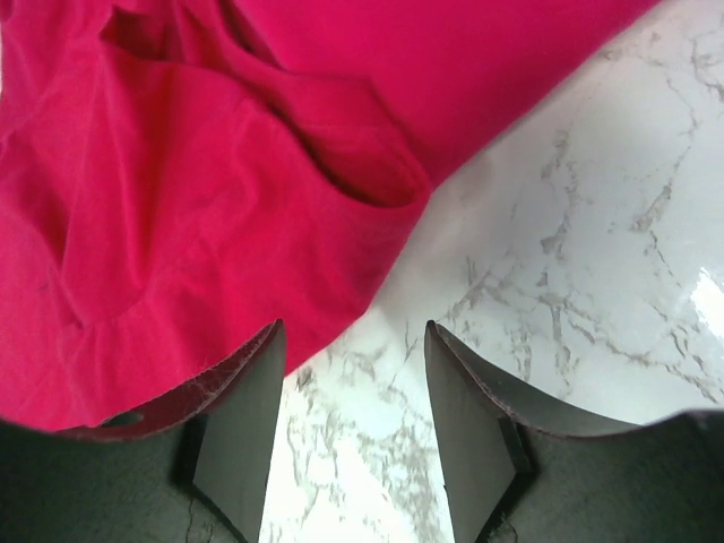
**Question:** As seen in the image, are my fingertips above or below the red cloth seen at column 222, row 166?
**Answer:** Below.

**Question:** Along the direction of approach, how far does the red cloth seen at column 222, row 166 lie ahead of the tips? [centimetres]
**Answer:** 8.8 centimetres.

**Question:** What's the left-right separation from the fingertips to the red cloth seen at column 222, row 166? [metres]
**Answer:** Left by 0.061 metres.

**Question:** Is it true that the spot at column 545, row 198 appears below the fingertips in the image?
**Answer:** No.

